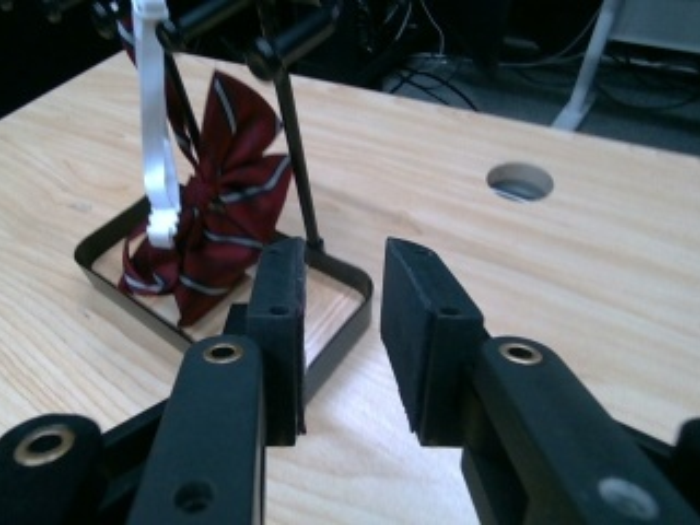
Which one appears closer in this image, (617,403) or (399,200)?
(617,403)

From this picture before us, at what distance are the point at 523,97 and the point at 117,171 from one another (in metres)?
1.561

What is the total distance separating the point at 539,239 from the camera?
0.343 meters

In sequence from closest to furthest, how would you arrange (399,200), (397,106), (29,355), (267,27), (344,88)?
(267,27) < (29,355) < (399,200) < (397,106) < (344,88)

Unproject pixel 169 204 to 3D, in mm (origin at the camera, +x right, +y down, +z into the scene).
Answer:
(-92, -30, 235)

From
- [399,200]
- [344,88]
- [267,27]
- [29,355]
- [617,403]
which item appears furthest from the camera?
[344,88]

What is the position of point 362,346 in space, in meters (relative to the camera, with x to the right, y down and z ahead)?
(0.007, 0.051, 0.288)

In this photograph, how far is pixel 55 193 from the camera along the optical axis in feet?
1.339

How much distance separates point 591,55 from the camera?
141.7 cm

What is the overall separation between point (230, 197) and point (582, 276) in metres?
0.228

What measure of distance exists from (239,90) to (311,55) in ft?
5.058

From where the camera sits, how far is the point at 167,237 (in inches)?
9.15

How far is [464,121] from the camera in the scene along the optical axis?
449mm

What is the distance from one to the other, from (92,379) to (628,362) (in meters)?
0.312

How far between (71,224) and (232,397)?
0.387 m

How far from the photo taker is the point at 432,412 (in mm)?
83

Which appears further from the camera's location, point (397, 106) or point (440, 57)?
point (440, 57)

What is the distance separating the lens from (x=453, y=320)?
7.7 centimetres

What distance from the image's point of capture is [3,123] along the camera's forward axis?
0.502 m

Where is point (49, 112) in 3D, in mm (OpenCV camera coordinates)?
(-346, -173, 513)

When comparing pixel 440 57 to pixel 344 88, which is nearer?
pixel 344 88

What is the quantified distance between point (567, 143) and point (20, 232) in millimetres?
467

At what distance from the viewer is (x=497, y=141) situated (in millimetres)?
425
